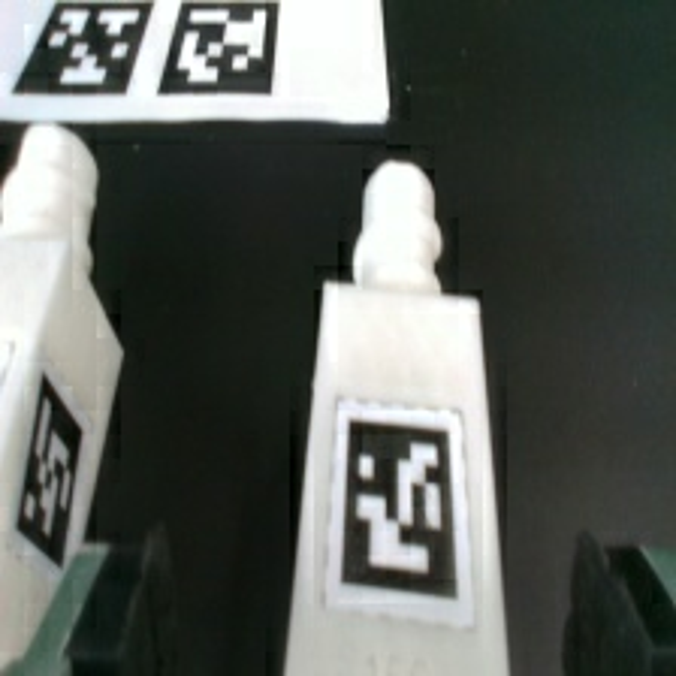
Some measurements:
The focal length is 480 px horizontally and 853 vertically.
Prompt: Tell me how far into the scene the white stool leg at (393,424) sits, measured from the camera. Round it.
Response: 10 centimetres

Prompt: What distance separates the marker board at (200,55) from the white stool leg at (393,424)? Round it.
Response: 16 centimetres

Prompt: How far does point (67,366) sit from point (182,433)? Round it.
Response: 3 centimetres

